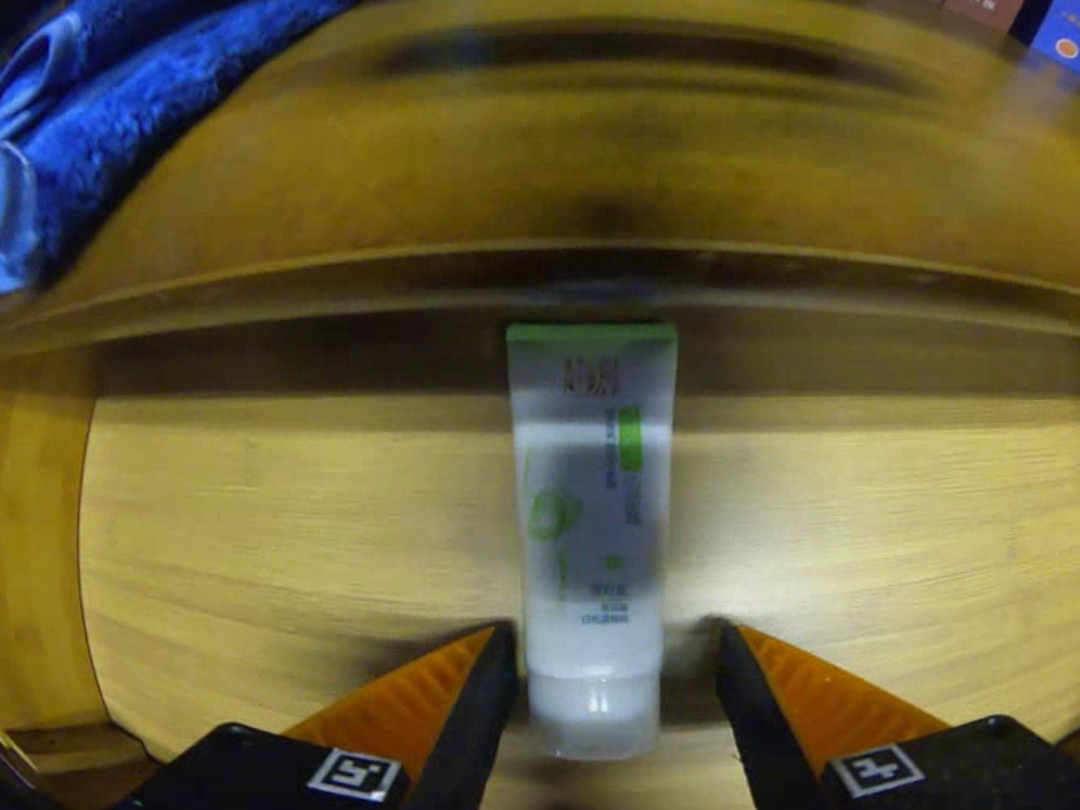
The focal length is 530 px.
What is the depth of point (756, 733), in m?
0.097
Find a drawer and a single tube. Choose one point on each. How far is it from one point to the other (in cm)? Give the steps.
Drawer: at (220, 537), depth: about 15.2 cm
Single tube: at (592, 505), depth: about 13.8 cm
Gap across the image: about 14.3 cm
Depth gap = 15.2 - 13.8 = 1.4 cm
Straight-line distance = sqrt(gap across the image^2 + depth gap^2) = sqrt(14.3^2 + 1.4^2) = 14.4 cm
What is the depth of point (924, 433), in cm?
16.7
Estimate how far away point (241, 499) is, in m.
0.156
